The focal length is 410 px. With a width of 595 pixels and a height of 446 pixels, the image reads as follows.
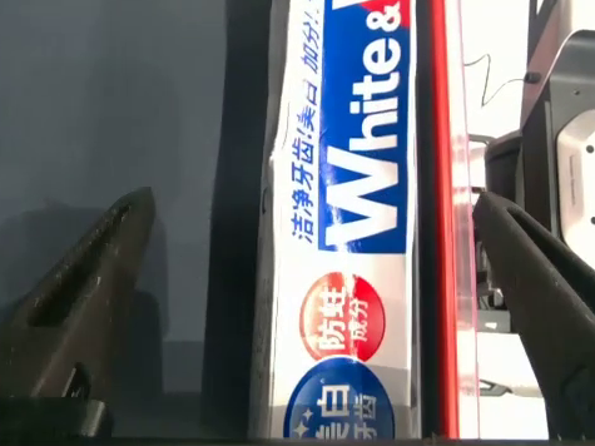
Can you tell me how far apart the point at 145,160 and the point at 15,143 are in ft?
0.141

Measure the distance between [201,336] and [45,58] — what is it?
0.356ft

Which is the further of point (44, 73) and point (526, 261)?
point (44, 73)

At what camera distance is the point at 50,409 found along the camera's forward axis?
63 millimetres

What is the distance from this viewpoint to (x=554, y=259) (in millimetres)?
99

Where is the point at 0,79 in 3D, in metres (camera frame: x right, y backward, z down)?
(-0.100, -0.133, -0.048)

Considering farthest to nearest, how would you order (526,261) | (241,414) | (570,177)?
(570,177)
(241,414)
(526,261)

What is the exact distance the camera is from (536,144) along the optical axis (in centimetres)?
39.1

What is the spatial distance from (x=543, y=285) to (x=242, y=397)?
3.58 inches

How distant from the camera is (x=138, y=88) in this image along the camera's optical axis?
139 mm

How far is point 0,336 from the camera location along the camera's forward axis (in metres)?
0.073

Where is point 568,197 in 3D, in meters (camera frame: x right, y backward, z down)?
(0.234, -0.361, -0.022)

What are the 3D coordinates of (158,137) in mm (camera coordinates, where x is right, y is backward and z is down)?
(-47, -137, -29)

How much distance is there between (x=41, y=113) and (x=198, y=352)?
0.314 ft

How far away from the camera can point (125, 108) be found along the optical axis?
0.456 ft

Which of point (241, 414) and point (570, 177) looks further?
point (570, 177)

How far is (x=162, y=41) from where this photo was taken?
0.467ft

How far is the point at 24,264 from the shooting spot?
12.7cm

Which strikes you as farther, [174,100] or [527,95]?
[527,95]

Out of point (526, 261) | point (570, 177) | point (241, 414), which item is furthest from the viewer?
point (570, 177)

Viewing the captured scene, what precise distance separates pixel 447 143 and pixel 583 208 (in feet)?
0.933

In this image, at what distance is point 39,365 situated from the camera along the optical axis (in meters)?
0.068
